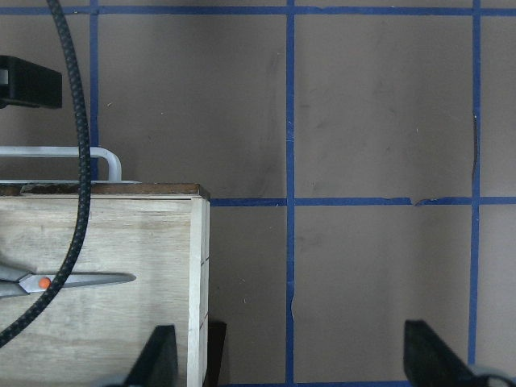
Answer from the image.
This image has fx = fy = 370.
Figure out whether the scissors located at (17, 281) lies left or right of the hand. Should be left.
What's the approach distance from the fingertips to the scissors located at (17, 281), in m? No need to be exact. That'd be 0.18 meters.
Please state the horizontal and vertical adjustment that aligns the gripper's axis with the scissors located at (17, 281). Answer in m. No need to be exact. Move the gripper 0.24 meters to the left and 0.04 meters down.
